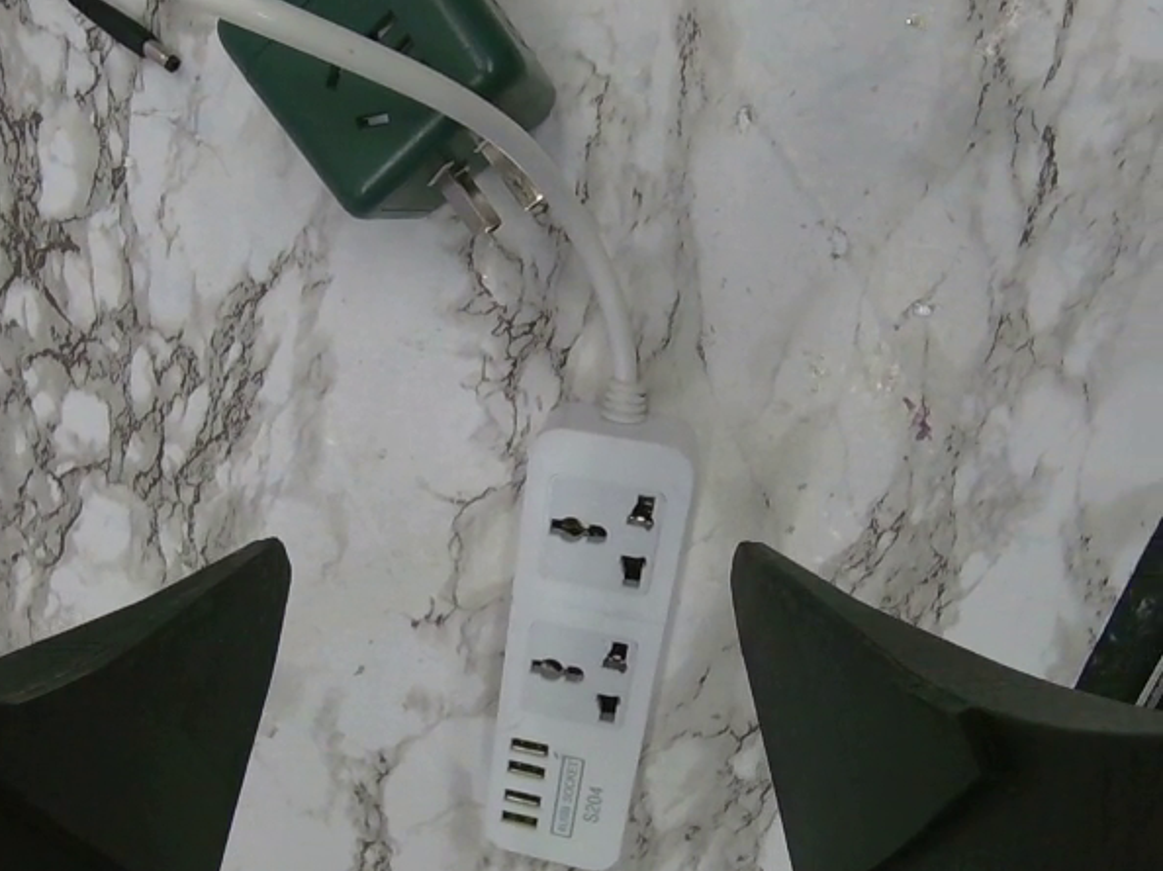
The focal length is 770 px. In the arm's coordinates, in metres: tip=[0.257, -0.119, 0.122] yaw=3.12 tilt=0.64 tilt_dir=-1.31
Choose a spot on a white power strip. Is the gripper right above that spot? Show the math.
White power strip: at (607, 498)
Where the gripper would land: (575, 460)
Offset right in the image: about 0.010 m
Offset up in the image: about -0.011 m
Image right, in the arm's axes = (cos(yaw), sin(yaw)) = (cos(3.12), sin(3.12)) = (-1.000, 0.022)
Image up, in the arm's axes = (-sin(yaw), cos(yaw)) = (-0.022, -1.000)
Move = offset right * image right + offset up * image up = 0.010 * (-1.000, 0.022) + (-0.011) * (-0.022, -1.000) = (-0.010, 0.011) m
Goal = tip + move = (0.257, -0.119) + (-0.010, 0.011) = (0.247, -0.108) m
Distance to move = sqrt((-0.010)^2 + 0.011^2) = 0.015 m
Lined up (within 0.02 m)? 0.015 < 0.02, so yes
